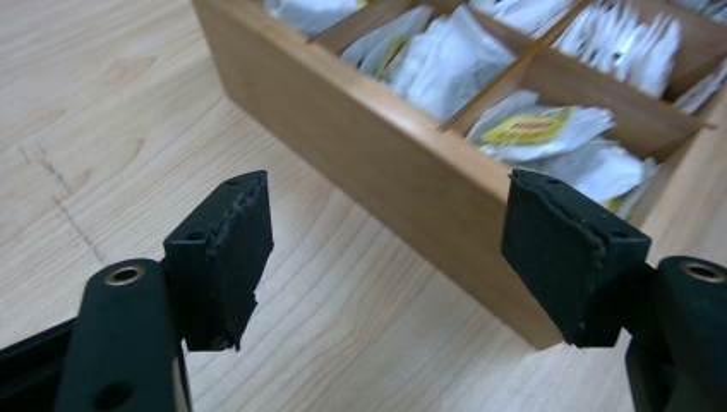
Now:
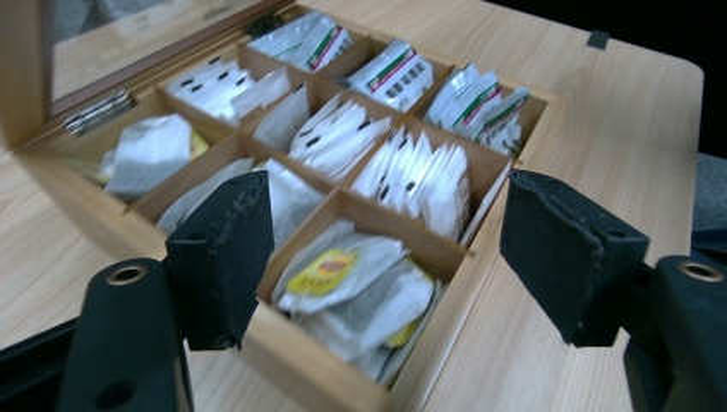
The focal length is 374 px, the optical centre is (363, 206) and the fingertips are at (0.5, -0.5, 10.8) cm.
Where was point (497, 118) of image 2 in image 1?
out of view
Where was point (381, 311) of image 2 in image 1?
[584, 179]
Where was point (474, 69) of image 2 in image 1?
out of view
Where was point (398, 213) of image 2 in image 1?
[608, 77]
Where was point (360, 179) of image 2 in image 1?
[562, 39]
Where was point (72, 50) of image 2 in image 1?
out of view
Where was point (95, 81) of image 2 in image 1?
out of view
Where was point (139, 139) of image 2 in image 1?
out of view
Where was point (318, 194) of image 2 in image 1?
[508, 53]
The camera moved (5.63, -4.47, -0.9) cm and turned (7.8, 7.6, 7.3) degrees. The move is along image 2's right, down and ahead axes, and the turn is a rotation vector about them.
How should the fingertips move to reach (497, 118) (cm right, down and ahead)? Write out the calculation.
In image 1: out of view, so can't triangulate
Estimated depth ≈ 22.3 cm
Right of the camera = (x - centre x) * depth / focal length = (497 - 363) * 22.3 / 374 = 8.0 cm
Down from the camera = (y - centre y) * depth / focal length = (118 - 206) * 22.3 / 374 = -5.2 cm
Offset = (right, down, depth) - fingertips = (8.0, -5.2, 22.3) - (0.5, -0.5, 10.8) = (7.5, -4.7, 11.5) cm
Between the fingers? no
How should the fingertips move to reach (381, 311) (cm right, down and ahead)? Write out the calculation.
In image 1: (584, 179)
Lens distortion: small
Corrected for the turn = (584, 179) rotated by (-7.8, -7.6, -7.3) degrees = (519, 207)
Shift in x = 519 - 381 = 138 px
Pixels from centre = 519 - 363 = 156 px
Depth = (focal length * move right - pixels from centre * move ahead) / shift = (374 * 5.63 - 156 * (-0.9)) / 138 = (2105.62 - (-140.4)) / 138 = 2246.02 / 138 = 16.3 cm
Right of the camera = (x - centre x) * depth / focal length = (381 - 363) * 16.3 / 374 = 0.8 cm
Down from the camera = (y - centre y) * depth / focal length = (311 - 206) * 16.3 / 374 = 4.6 cm
Offset = (right, down, depth) - fingertips = (0.8, 4.6, 16.3) - (0.5, -0.5, 10.8) = (0.3, 5.1, 5.5) cm
Between the fingers? no
